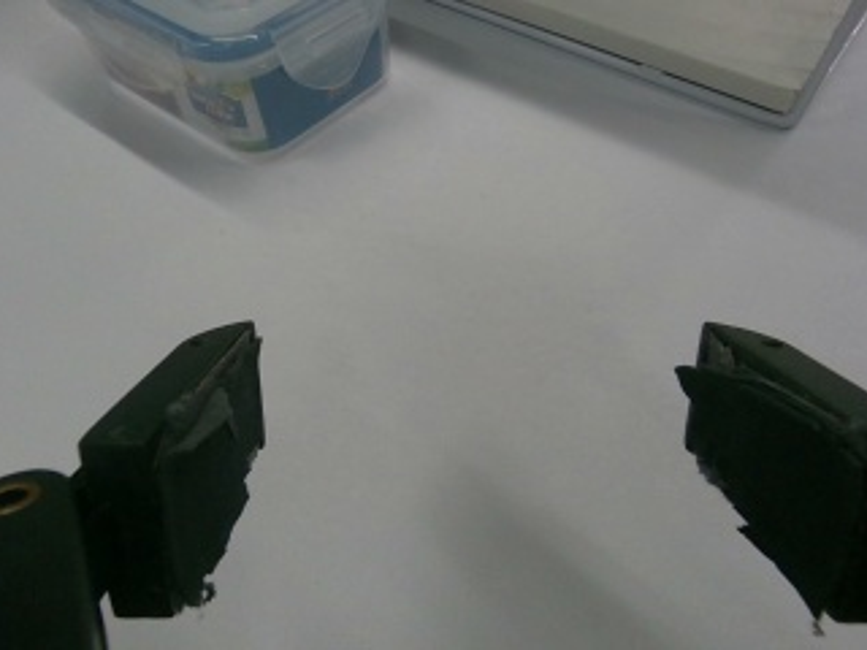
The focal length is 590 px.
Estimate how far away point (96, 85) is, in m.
0.256
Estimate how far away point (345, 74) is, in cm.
22.3
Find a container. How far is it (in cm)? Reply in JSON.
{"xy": [245, 63], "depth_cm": 18.4}
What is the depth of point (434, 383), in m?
0.167
